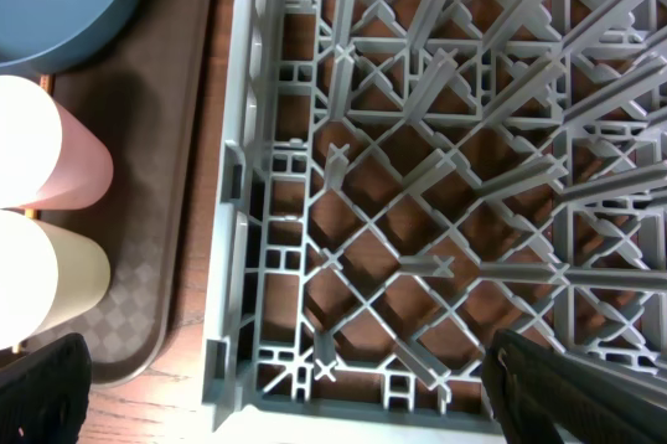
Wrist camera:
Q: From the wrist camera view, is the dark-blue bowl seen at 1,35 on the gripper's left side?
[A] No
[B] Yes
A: B
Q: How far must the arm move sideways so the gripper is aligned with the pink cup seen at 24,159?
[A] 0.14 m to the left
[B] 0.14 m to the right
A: A
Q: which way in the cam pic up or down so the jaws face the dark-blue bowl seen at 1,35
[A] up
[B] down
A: A
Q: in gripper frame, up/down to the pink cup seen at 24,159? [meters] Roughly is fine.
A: 0.01 m up
